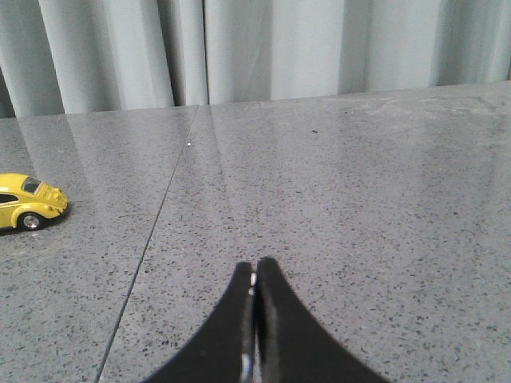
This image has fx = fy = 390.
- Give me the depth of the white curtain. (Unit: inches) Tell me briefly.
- From where the picture was taken, the white curtain is about 25.0 inches away.
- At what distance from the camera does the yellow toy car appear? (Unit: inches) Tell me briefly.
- The yellow toy car appears at a camera distance of 12.6 inches.
